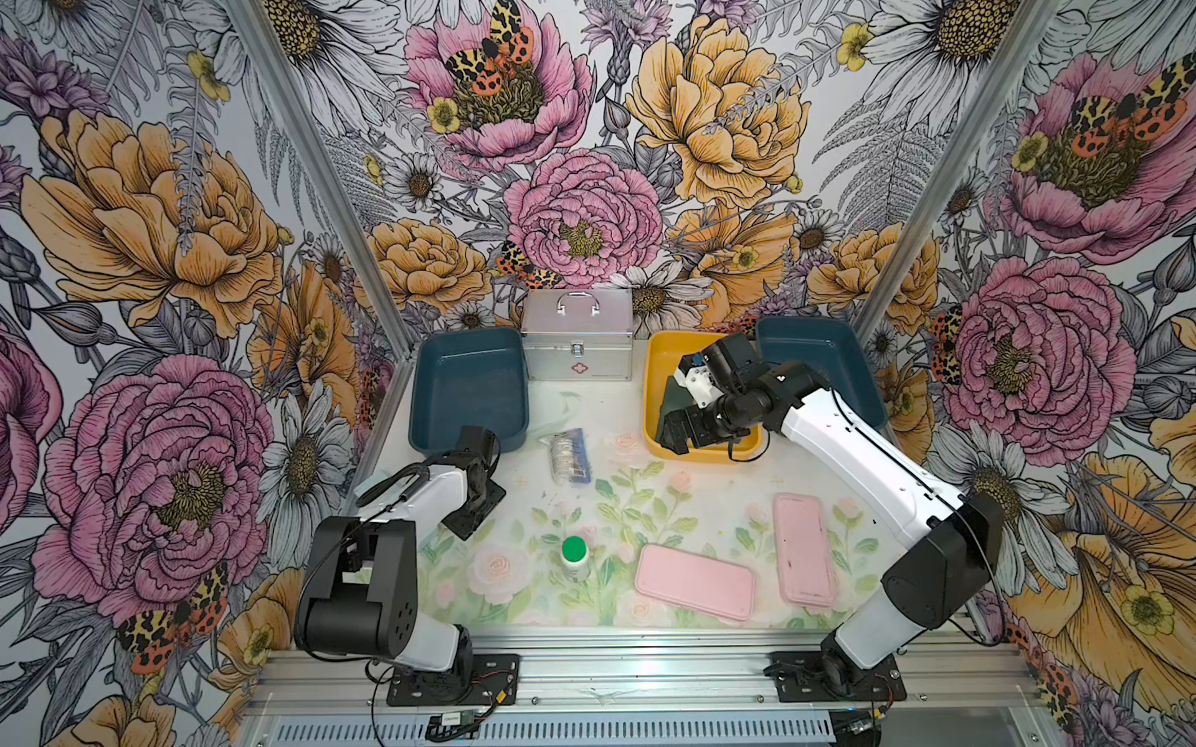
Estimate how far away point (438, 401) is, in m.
1.136
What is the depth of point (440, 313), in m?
1.205
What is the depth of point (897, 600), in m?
0.494
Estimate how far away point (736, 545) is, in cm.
90.1
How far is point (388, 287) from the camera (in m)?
1.138
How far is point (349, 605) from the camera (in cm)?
44.5
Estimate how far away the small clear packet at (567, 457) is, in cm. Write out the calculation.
Physical size ≈ 12.1 cm
Endpoints: (559, 431), (575, 483)
Apparent size = √((575 - 559)² + (483 - 431)²) = 54 px
Focal length ≈ 470 px
Distance = focal length · physical size / apparent size = 470 · 12.1 / 54 = 105.3 cm
